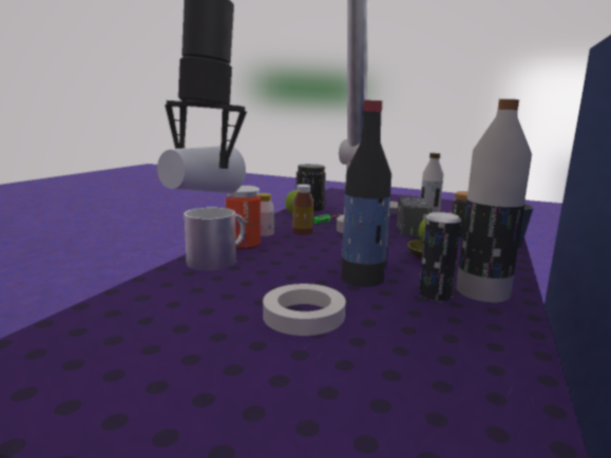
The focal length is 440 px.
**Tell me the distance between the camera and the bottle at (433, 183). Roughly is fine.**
The camera is 1.16 m from the bottle at (433, 183).

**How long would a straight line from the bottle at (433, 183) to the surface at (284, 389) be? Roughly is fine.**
It comes to 0.84 m.

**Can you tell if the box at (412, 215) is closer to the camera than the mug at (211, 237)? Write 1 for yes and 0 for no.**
0

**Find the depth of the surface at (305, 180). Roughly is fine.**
About 1.23 m from the camera.

